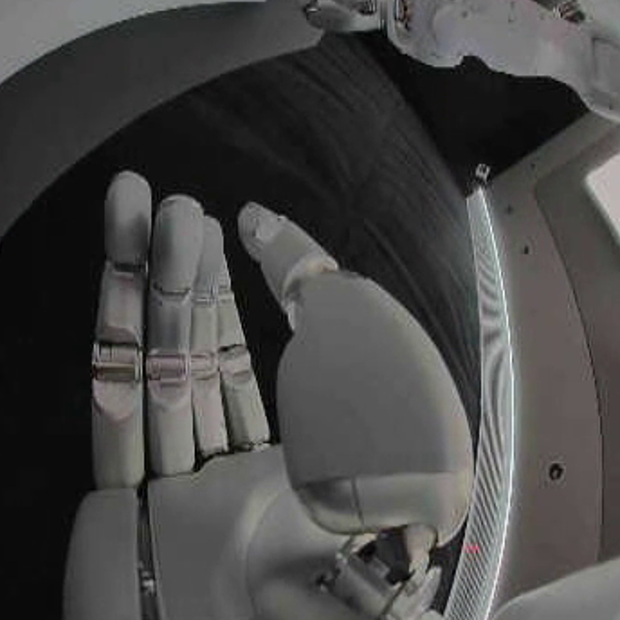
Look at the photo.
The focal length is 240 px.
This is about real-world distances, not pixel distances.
Prompt: Quick check: how far is pixel 107,74 from pixel 373,226?
Response: About 3.5 ft.

Prompt: distance between pixel 424,163 and pixel 440,199?
Response: About 0.9 ft.

Prompt: Can you tell me whether pixel 384,143 or pixel 440,199 is closer to the camera?
Response: Pixel 384,143.

Prompt: does pixel 469,182 exceed 3.6 ft in distance from the camera
Response: Yes.

Prompt: Which of pixel 435,191 or pixel 373,226 is the shorter distance from the camera?
Response: Pixel 373,226.

